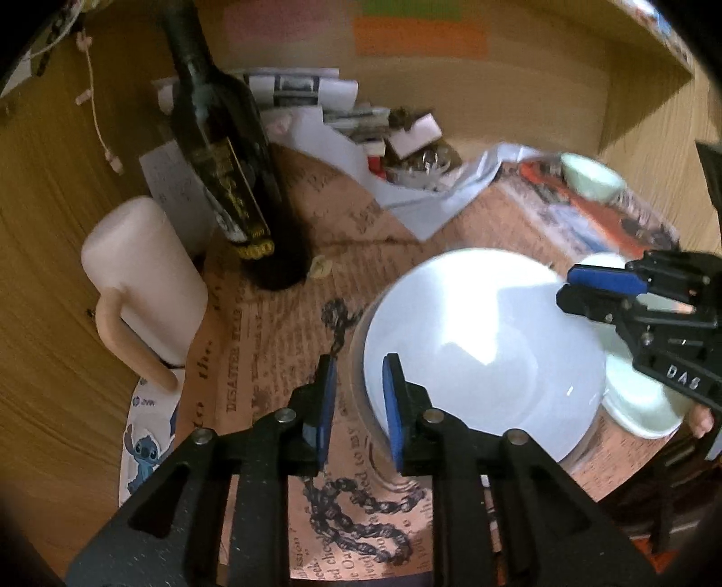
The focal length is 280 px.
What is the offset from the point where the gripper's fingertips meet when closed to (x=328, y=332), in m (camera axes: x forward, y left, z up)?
(0.097, 0.026, 0.001)

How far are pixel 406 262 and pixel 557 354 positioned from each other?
17.1 cm

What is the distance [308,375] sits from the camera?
201mm

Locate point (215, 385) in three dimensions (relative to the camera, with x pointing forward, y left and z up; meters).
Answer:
(0.205, 0.124, -0.081)

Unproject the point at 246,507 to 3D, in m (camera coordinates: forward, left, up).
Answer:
(0.042, 0.024, -0.046)

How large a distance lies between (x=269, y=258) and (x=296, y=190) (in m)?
0.077

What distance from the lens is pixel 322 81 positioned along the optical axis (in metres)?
0.219

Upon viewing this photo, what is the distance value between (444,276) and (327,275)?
0.132 m

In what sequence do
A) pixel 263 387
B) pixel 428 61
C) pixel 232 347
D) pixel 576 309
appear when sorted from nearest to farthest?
1. pixel 576 309
2. pixel 263 387
3. pixel 232 347
4. pixel 428 61

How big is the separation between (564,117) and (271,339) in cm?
61.1

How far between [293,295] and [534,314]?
8.36 inches

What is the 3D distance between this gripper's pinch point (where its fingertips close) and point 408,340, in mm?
43

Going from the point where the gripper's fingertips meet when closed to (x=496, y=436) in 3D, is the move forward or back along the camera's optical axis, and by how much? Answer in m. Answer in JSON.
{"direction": "back", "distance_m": 0.061}

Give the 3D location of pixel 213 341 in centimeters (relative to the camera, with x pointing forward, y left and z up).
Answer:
(22.0, 13.1, -4.4)

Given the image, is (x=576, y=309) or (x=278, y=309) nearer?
(x=576, y=309)

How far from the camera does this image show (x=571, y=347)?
0.427ft

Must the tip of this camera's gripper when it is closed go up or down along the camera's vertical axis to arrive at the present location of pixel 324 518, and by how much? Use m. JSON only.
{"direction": "down", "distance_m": 0.104}

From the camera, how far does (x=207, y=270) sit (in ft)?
0.823

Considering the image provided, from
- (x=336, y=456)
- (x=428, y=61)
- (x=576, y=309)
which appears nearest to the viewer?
(x=576, y=309)

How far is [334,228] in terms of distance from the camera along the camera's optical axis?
0.932 feet

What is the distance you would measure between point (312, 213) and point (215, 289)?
0.125 meters

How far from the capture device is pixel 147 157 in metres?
0.184

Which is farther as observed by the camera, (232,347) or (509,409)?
(232,347)

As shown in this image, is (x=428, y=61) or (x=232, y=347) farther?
(x=428, y=61)

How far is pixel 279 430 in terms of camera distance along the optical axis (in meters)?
0.071

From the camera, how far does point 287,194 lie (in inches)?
9.47

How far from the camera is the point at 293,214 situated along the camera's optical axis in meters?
0.257
